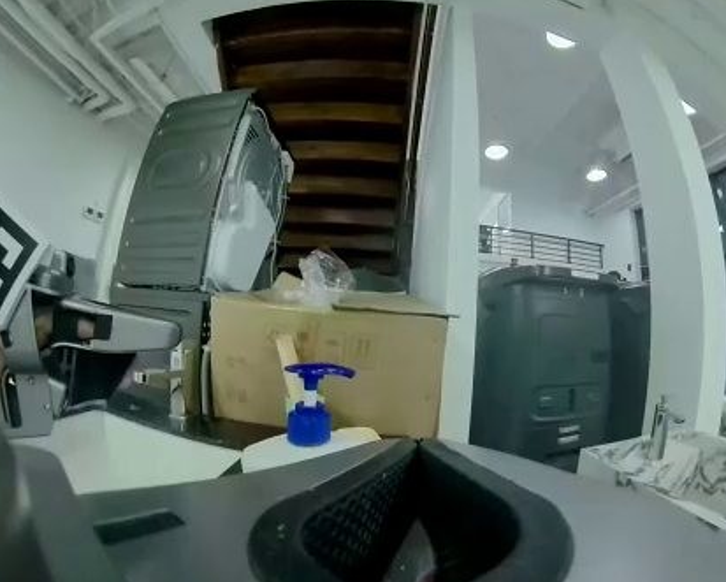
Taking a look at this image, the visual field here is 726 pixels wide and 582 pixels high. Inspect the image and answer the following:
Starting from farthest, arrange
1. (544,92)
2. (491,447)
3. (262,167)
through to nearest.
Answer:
(544,92) > (262,167) > (491,447)

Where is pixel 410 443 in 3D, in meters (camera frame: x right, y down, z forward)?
(0.017, 0.061, 0.095)

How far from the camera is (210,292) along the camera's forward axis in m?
0.914

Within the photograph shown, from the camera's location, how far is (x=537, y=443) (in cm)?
70.6

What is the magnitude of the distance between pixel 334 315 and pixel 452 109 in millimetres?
861

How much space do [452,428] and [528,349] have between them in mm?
383

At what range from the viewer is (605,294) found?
2.573ft

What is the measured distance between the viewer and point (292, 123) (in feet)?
5.787

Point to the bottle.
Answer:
(308, 412)

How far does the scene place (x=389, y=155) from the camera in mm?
1846

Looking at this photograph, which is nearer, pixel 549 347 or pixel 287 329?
pixel 287 329

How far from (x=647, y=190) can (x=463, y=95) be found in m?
0.848

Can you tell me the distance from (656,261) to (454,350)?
2.926 ft

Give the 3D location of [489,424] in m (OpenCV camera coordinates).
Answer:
(0.450, 0.493, 0.826)

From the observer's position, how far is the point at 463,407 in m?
0.684

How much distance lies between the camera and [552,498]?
47 millimetres

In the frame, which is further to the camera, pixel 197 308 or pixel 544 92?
pixel 544 92

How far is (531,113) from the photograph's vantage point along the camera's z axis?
98.76 inches
